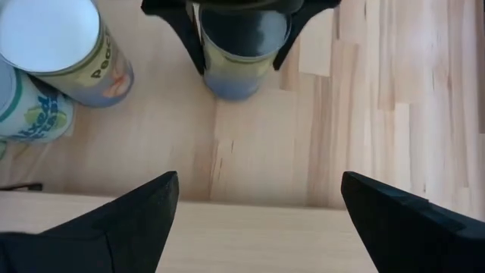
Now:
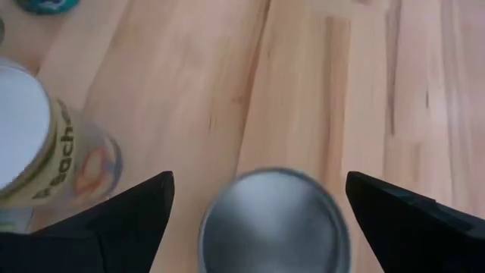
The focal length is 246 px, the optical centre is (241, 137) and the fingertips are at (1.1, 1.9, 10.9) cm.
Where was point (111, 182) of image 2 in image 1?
[128, 85]
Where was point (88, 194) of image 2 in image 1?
[116, 87]
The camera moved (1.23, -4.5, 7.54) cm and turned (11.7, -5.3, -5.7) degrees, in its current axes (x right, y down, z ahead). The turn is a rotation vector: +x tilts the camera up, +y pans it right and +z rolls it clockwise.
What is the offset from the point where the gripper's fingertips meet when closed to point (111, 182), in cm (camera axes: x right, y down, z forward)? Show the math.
Match in image 1: (128, 85)
Lens distortion: small
With the camera's turn undone = (128, 85) rotated by (-11.7, 5.3, 5.7) degrees = (160, 128)
Parallax in y = 128 − 182 = -54 px
Pixels from centre = 128 − 137 = -9 px
Depth = (focal length × move down − pixels from centre × move ahead) ÷ parallax = (246 × (-4.5) − (-9) × 7.54) ÷ (-54) = (-1107 − (-67.86)) ÷ (-54) = -1039.14 ÷ (-54) = 19.2 cm
Right of the camera = (x − centre x) × depth ÷ focal length = (111 − 241) × 19.2 ÷ 246 = -10.1 cm
Down from the camera = (y − centre y) × depth ÷ focal length = (182 − 137) × 19.2 ÷ 246 = 3.5 cm
From the fingertips = (right, down, depth) − fingertips = (-10.1, 3.5, 19.2) − (1.1, 1.9, 10.9) = (-11.2, 1.6, 8.3) cm
Between the fingers? no
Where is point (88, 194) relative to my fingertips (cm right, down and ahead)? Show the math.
Match in image 1: (116, 87)
Lens distortion: small
With the camera's turn undone = (116, 87) rotated by (-11.7, 5.3, 5.7) degrees = (149, 129)
Parallax in y = 129 − 194 = -65 px
Pixels from centre = 129 − 137 = -8 px
Depth = (focal length × move down − pixels from centre × move ahead) ÷ parallax = (246 × (-4.5) − (-8) × 7.54) ÷ (-65) = (-1107 − (-60.32)) ÷ (-65) = -1046.68 ÷ (-65) = 16.1 cm
Right of the camera = (x − centre x) × depth ÷ focal length = (88 − 241) × 16.1 ÷ 246 = -10.0 cm
Down from the camera = (y − centre y) × depth ÷ focal length = (194 − 137) × 16.1 ÷ 246 = 3.7 cm
From the fingertips = (right, down, depth) − fingertips = (-10.0, 3.7, 16.1) − (1.1, 1.9, 10.9) = (-11.1, 1.8, 5.2) cm
Between the fingers? no
